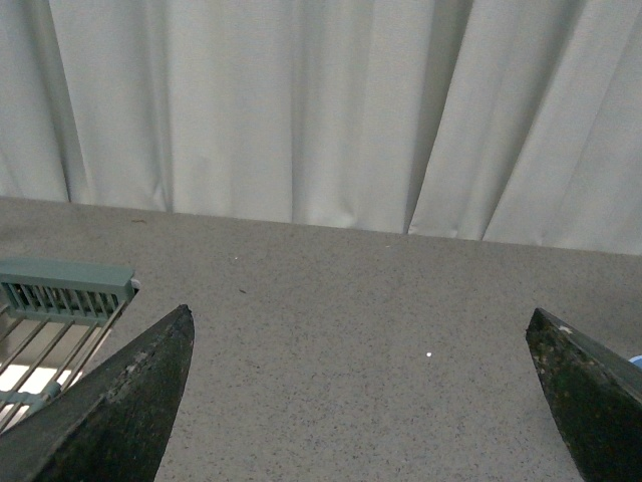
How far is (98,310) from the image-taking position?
543mm

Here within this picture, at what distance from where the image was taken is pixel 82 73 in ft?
1.852

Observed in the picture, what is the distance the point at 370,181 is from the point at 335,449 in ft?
1.293

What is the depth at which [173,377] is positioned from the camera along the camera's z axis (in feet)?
0.286

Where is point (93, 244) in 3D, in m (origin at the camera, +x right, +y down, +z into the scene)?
(-0.344, -0.004, 0.604)

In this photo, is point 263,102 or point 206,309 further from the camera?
point 263,102

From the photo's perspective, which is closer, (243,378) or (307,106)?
(243,378)

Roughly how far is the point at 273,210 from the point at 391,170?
20.8 cm

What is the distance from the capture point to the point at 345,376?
428mm

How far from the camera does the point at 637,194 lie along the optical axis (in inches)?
23.67

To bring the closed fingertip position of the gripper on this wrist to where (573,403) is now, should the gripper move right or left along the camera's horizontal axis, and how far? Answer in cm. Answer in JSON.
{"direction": "right", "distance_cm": 4.4}

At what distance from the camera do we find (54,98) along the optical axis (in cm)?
62.0

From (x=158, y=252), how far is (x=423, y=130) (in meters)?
0.429

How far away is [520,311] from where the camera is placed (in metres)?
0.534

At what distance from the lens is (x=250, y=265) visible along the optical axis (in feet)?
1.898

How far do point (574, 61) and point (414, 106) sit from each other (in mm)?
198

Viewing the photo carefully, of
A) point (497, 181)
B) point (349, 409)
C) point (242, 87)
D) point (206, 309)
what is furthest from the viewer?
point (497, 181)

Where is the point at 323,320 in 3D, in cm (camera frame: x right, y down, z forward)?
(0.4, 9.0, 49.4)

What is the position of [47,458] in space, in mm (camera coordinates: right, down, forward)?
(-39, 30, 56)

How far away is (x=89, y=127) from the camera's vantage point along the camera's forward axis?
61.2cm

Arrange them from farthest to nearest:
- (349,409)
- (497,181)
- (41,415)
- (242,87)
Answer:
1. (497,181)
2. (242,87)
3. (349,409)
4. (41,415)

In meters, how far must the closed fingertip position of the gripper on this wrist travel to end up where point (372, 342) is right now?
0.383

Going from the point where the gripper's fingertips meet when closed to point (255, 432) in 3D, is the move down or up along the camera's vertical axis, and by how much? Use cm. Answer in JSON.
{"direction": "down", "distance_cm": 15.0}

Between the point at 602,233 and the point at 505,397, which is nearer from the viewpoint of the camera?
the point at 505,397

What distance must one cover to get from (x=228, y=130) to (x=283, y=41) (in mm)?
153

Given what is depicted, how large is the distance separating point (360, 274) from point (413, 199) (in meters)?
0.162

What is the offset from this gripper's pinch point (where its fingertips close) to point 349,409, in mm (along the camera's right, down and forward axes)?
(20, 139, 294)
